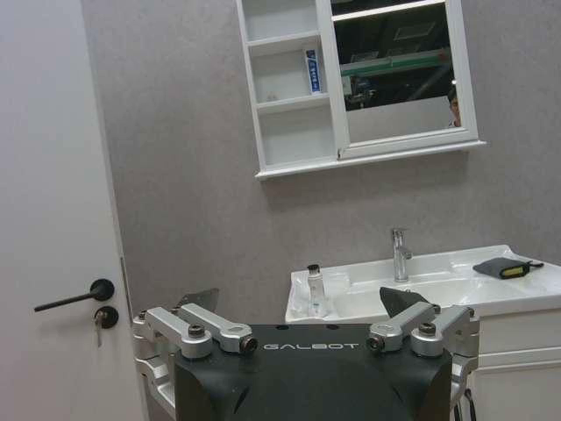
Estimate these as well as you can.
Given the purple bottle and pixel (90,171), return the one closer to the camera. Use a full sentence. There isn't a purple bottle in this view.
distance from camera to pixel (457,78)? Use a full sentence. Pixel (457,78) appears at a camera distance of 114.5 centimetres.
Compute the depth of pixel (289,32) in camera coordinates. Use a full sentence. The distance from the camera to pixel (289,32) is 124.7 centimetres.
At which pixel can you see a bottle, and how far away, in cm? (315,292), 95.7 centimetres
